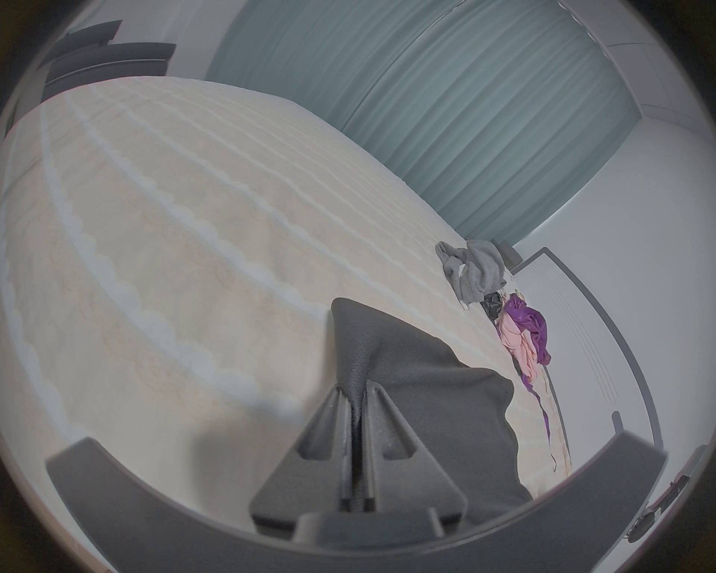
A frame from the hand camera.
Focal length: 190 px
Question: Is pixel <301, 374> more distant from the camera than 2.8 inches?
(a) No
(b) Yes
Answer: b

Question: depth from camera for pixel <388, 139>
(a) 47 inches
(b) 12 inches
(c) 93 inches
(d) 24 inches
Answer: a

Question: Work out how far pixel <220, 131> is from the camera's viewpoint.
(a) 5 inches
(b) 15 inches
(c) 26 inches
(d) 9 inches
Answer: d

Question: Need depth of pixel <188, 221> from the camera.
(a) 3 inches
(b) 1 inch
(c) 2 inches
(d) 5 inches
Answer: d

